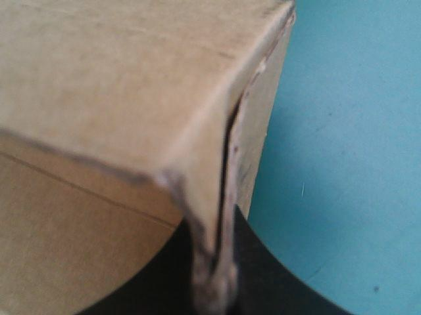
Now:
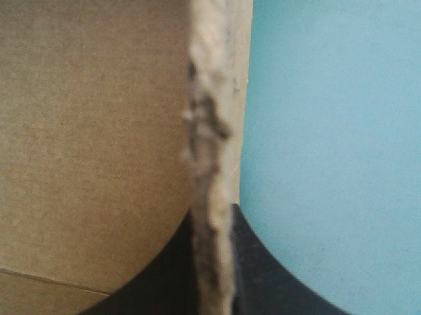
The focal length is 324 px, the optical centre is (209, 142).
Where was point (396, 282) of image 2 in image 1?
[403, 150]
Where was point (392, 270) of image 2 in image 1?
[403, 135]
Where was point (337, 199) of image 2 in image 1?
[359, 34]
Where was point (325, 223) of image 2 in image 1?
[333, 64]
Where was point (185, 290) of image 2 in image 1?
on the gripper
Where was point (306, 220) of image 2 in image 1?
[309, 58]
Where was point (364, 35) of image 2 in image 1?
out of view
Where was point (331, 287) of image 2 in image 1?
[315, 140]
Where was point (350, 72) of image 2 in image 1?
out of view
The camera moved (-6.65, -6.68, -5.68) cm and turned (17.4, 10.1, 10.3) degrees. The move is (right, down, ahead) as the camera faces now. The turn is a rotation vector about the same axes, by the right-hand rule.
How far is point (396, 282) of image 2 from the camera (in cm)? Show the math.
Match in image 1: (403, 150)
Lens distortion: small
Corrected for the turn = (403, 150) rotated by (-17.4, -10.1, -10.3) degrees = (345, 218)
Disparity in y = 218 − 282 = -64 px
Pixels from centre = 218 − 142 = 76 px
Depth = (focal length × move down − pixels from centre × move ahead) ÷ disparity = (324 × (-6.68) − 76 × (-5.68)) ÷ (-64) = (-2164.32 − (-431.68)) ÷ (-64) = -1732.64 ÷ (-64) = 27.1 cm
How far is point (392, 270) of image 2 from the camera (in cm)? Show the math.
Match in image 1: (403, 135)
Lens distortion: small
Corrected for the turn = (403, 135) rotated by (-17.4, -10.1, -10.3) degrees = (340, 204)
Disparity in y = 204 − 270 = -66 px
Pixels from centre = 204 − 142 = 62 px
Depth = (focal length × move down − pixels from centre × move ahead) ÷ disparity = (324 × (-6.68) − 62 × (-5.68)) ÷ (-66) = (-2164.32 − (-352.16)) ÷ (-66) = -1812.16 ÷ (-66) = 27.5 cm
